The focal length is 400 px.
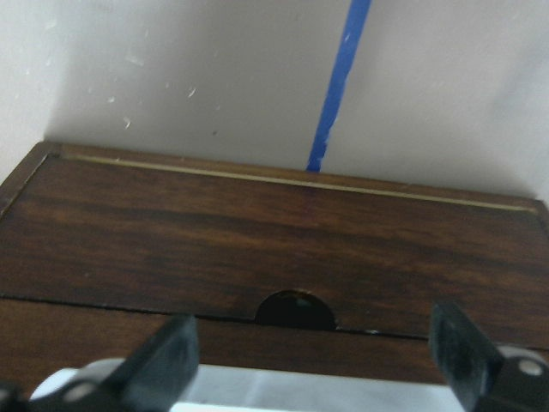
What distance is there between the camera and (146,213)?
225 millimetres

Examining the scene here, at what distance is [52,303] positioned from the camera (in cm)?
18.0

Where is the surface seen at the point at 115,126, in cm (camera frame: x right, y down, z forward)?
(-10.0, -5.0, 24.6)

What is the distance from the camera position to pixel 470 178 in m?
0.264

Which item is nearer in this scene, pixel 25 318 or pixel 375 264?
pixel 25 318

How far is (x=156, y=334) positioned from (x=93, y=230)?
12.1 centimetres

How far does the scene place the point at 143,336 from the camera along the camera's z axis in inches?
6.90

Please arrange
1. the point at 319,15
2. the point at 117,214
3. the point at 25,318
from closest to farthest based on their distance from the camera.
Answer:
the point at 25,318 → the point at 319,15 → the point at 117,214

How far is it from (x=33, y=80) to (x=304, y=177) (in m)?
0.170

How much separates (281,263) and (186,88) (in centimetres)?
11.3

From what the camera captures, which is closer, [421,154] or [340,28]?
[340,28]

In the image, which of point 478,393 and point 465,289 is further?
point 465,289

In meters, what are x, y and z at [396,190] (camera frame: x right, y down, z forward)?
(0.079, -0.011, 0.261)

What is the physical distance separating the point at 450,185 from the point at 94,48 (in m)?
0.234

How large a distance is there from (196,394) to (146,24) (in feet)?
0.593

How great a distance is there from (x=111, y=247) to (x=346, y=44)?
0.162 m

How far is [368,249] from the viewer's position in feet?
0.752

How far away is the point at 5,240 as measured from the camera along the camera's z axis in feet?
0.653

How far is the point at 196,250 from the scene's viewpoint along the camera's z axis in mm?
213

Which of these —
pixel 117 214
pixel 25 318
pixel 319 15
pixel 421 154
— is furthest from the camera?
pixel 421 154

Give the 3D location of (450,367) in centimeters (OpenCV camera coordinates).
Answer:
(5.1, 4.7, 11.8)

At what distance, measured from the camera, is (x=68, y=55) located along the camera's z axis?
21.7 centimetres

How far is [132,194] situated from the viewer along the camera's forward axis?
23.3 cm
